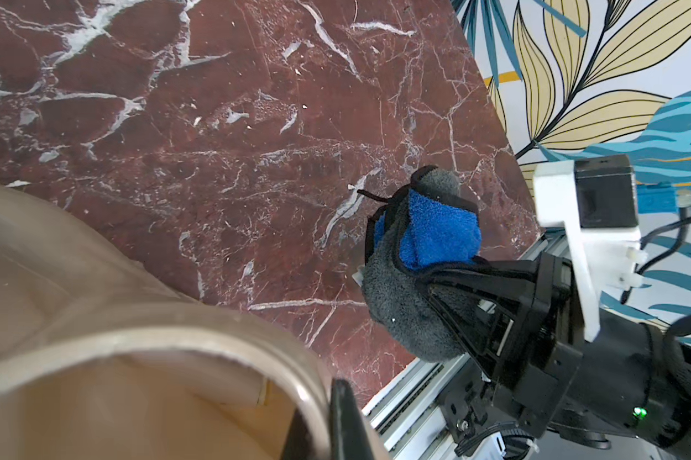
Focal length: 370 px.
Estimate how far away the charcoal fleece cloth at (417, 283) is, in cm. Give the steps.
Actual size ≈ 12.8 cm
Edge pixels: (407, 349), (435, 169)
Size in pixels = √((435 − 407)² + (349 − 169)²) = 182 px
Depth = focal length × actual size ÷ size in pixels = 370 × 12.8 ÷ 182 = 26.0 cm
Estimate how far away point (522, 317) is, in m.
0.225
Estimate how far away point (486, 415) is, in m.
0.434
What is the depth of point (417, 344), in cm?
27.4
